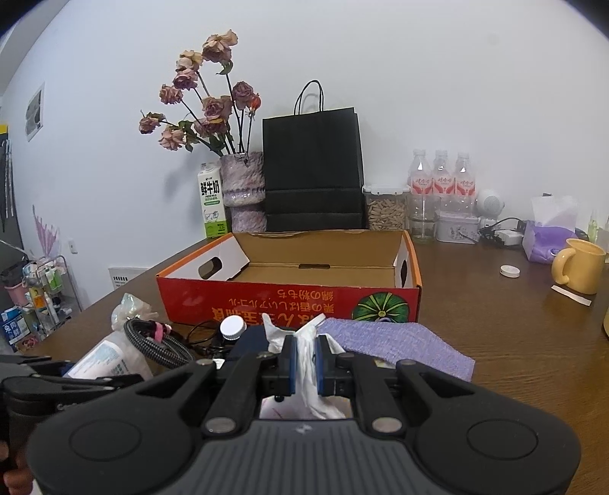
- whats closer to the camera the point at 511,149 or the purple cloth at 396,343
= purple cloth at 396,343
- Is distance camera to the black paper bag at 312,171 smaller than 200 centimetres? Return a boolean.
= True
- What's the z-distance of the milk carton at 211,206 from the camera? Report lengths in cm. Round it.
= 81
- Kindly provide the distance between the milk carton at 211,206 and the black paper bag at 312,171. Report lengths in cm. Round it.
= 33
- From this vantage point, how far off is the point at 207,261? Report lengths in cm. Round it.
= 45
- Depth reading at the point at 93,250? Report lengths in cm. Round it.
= 122
